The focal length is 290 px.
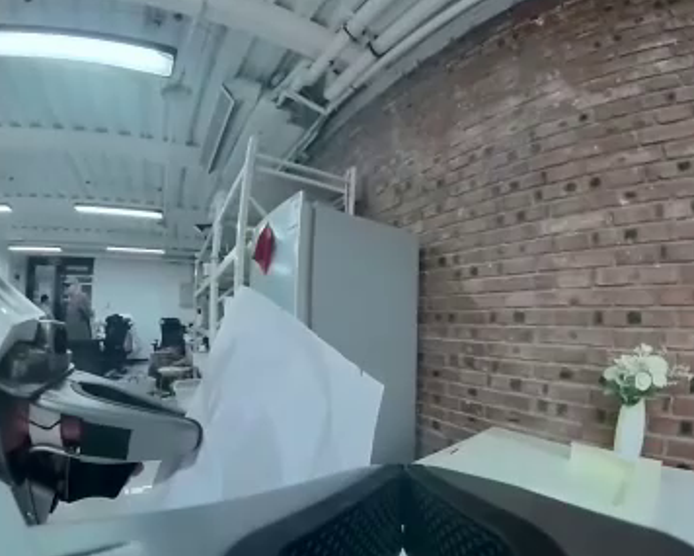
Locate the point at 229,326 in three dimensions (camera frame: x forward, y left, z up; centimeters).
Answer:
(24.7, 10.1, -3.9)

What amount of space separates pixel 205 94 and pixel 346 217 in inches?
85.60

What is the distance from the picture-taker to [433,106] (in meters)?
1.346

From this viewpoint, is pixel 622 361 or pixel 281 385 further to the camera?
pixel 622 361

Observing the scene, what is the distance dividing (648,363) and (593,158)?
2.096 feet

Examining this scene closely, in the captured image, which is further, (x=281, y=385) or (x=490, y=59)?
(x=490, y=59)

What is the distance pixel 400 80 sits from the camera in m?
1.608

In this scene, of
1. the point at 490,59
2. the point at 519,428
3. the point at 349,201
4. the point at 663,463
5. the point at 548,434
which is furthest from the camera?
the point at 349,201

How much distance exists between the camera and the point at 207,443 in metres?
0.191

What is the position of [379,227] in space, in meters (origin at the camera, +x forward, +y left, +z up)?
(1.114, -0.118, 0.192)

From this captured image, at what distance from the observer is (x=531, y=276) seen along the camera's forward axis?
84.7cm

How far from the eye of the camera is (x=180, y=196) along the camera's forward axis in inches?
163.51

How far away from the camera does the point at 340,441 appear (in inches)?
8.36

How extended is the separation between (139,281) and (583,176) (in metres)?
5.756

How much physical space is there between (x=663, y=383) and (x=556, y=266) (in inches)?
18.69

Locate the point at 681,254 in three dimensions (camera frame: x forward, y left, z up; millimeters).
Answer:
(468, -840, 104)

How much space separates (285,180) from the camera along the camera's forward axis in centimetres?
159.2

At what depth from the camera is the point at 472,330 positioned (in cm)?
101.6

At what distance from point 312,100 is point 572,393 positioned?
216.1 centimetres

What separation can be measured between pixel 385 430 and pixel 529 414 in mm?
545

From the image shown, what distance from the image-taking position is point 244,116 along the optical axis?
215.7 centimetres

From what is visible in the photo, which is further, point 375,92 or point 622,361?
point 375,92

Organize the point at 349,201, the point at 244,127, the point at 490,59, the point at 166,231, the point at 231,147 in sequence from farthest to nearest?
the point at 166,231
the point at 231,147
the point at 244,127
the point at 349,201
the point at 490,59
